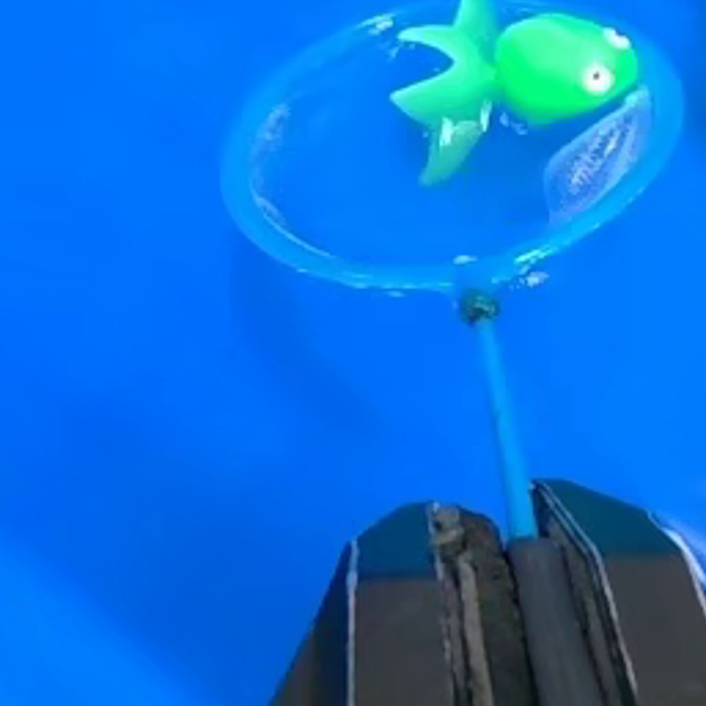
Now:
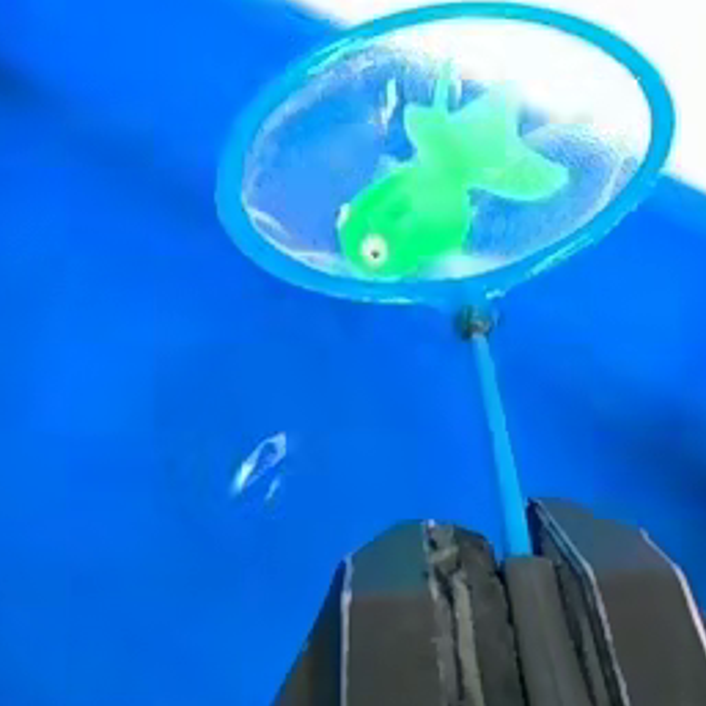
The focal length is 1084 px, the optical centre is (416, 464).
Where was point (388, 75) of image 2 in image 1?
moved
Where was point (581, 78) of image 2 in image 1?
out of view
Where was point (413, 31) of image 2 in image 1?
out of view
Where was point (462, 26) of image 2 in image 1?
out of view
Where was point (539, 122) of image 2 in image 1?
out of view
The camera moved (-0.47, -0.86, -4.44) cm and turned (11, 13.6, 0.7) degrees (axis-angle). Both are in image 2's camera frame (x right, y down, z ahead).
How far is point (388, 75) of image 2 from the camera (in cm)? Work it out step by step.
Same point in image 1: it moved, so can't triangulate
Estimated depth: about 18.4 cm
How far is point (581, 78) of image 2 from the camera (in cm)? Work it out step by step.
Same point in image 1: out of view, so can't triangulate
Estimated depth: about 17.8 cm
